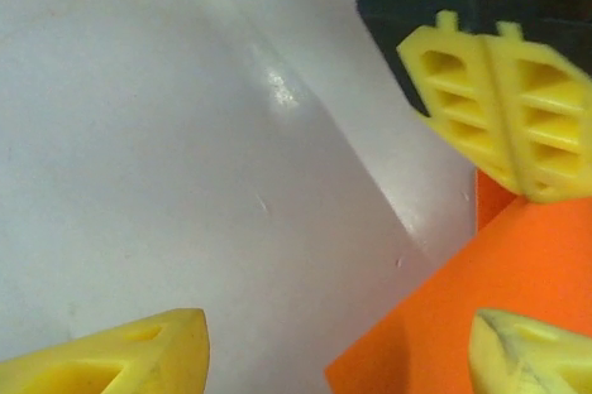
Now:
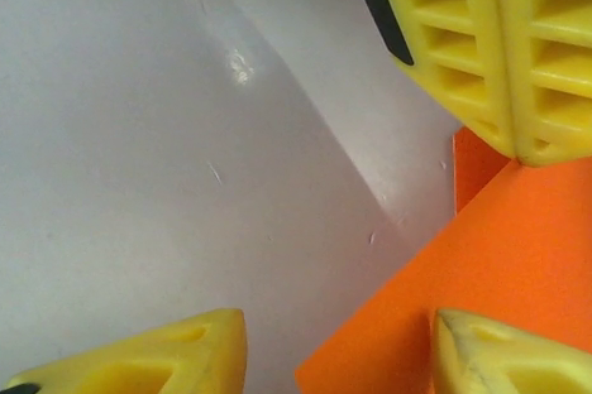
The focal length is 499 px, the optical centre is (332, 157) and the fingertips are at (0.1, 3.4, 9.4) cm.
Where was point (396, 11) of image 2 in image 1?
[413, 78]
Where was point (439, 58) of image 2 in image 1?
[451, 114]
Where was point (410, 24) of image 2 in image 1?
[425, 88]
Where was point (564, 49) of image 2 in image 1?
[550, 115]
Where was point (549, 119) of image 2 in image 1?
[545, 166]
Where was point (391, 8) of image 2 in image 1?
[409, 75]
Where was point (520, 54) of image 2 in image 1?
[515, 116]
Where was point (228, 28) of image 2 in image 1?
[271, 74]
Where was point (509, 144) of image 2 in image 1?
[515, 184]
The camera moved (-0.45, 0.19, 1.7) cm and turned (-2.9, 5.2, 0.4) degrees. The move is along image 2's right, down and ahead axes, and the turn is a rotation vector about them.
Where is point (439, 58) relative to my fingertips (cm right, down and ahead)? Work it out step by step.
Match in image 1: (451, 114)
Lens distortion: small
Without the rotation = (451, 114) rotated by (2.9, -5.2, -0.4) degrees = (404, 89)
Shift in x = 404 − 439 = -35 px
Pixels from centre = 404 − 332 = 72 px
Depth = (focal length × move right − pixels from centre × move ahead) / shift = (499 × (-0.45) − 72 × 1.7) / (-35) = (-224.55 − 122.4) / (-35) = -346.95 / (-35) = 9.9 cm
Right of the camera = (x − centre x) × depth / focal length = (439 − 332) × 9.9 / 499 = 2.1 cm
Down from the camera = (y − centre y) × depth / focal length = (58 − 157) × 9.9 / 499 = -2.0 cm
Offset = (right, down, depth) − fingertips = (2.1, -2.0, 9.9) − (0.1, 3.4, 9.4) = (2.0, -5.4, 0.5) cm
Between the fingers? no
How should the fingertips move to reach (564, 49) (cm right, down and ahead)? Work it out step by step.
Match in image 1: (550, 115)
Lens distortion: small
Without the rotation = (550, 115) rotated by (2.9, -5.2, -0.4) degrees = (499, 90)
Shift in x = 499 − 564 = -65 px
Pixels from centre = 499 − 332 = 167 px
Depth = (focal length × move right − pixels from centre × move ahead) / shift = (499 × (-0.45) − 167 × 1.7) / (-65) = (-224.55 − 283.9) / (-65) = -508.45 / (-65) = 7.8 cm
Right of the camera = (x − centre x) × depth / focal length = (564 − 332) × 7.8 / 499 = 3.6 cm
Down from the camera = (y − centre y) × depth / focal length = (49 − 157) × 7.8 / 499 = -1.7 cm
Offset = (right, down, depth) − fingertips = (3.6, -1.7, 7.8) − (0.1, 3.4, 9.4) = (3.5, -5.1, -1.6) cm
Between the fingers? no
